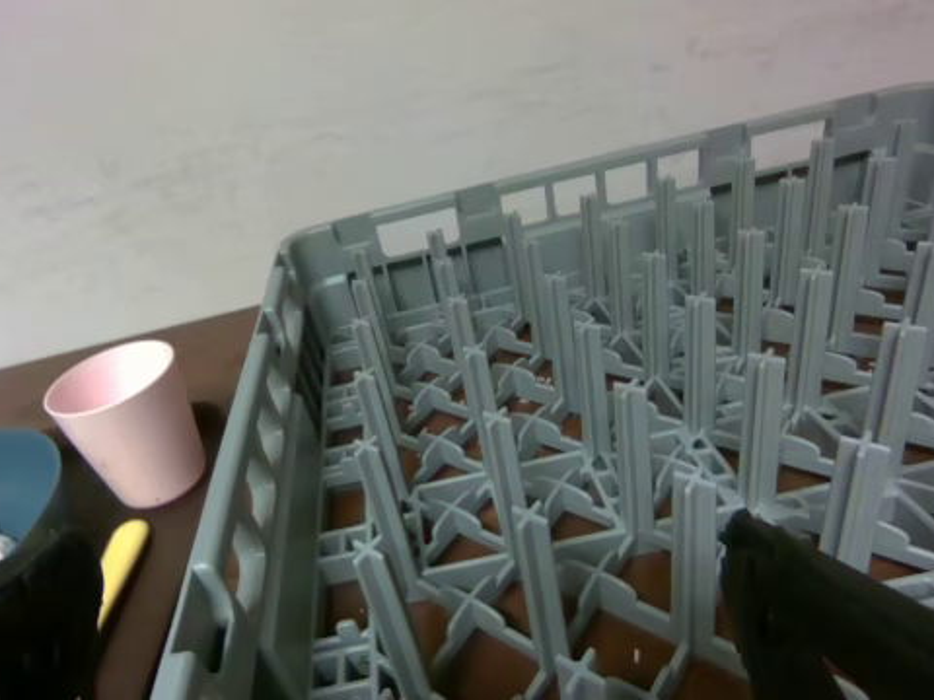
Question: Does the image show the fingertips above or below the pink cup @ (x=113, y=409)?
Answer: below

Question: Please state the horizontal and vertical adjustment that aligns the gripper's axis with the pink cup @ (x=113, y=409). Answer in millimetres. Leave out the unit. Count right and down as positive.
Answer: -155, 100

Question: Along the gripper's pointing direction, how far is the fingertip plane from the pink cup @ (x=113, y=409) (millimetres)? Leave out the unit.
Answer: 221

